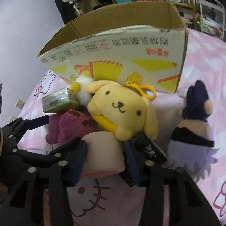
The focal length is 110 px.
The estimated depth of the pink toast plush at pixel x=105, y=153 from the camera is 106 mm.
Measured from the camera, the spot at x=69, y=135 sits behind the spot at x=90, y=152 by 36 mm.
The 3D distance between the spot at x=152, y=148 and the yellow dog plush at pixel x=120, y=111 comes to 59 mm.
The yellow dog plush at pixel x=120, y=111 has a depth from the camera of 126 mm.
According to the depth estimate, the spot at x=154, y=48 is 86 mm from the camera.
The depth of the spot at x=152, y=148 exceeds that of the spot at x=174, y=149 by 22 mm.
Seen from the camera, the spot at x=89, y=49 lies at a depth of 112 mm.
